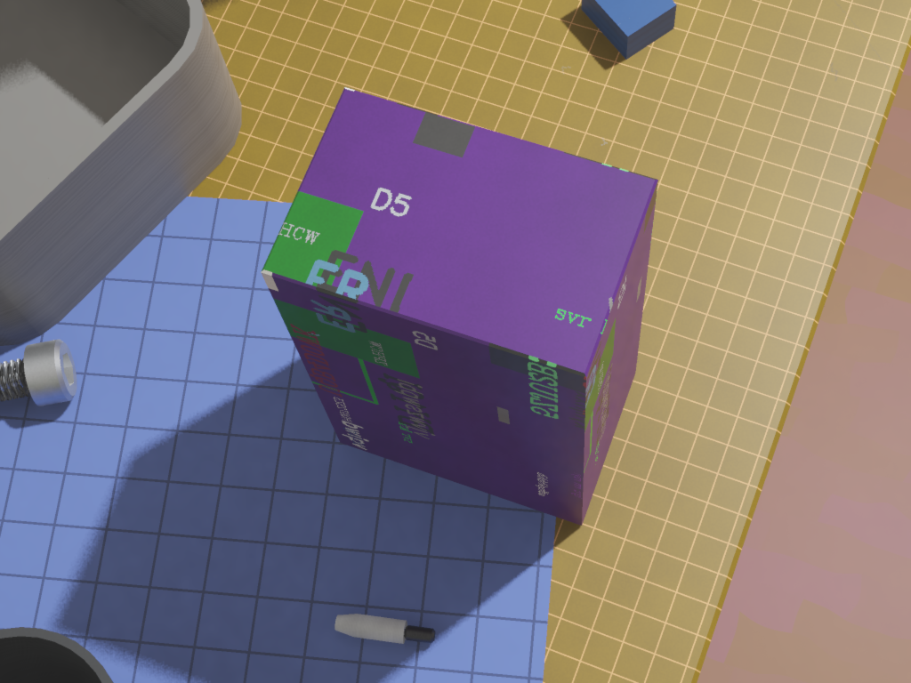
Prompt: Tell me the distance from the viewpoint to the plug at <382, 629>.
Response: 552 mm.

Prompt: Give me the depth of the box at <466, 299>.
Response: 427 mm.

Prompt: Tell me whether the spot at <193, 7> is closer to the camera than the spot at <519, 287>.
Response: No.

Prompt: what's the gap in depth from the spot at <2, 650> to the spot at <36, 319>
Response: 103 mm.

